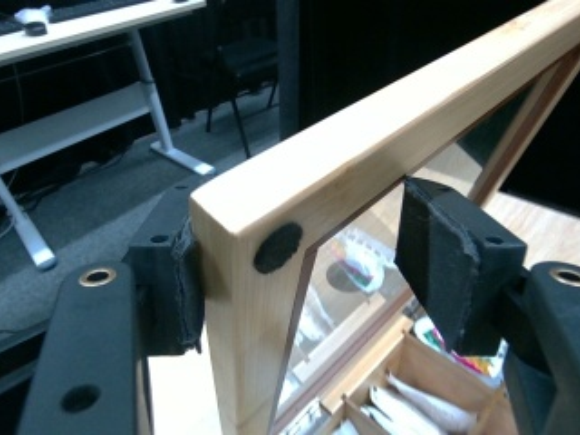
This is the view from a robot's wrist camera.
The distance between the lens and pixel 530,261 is 0.44 m.
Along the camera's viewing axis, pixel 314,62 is 1.40 m out.
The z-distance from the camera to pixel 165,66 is 2.07 m.
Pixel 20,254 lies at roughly 1.54 m from the camera.
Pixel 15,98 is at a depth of 1.61 m.
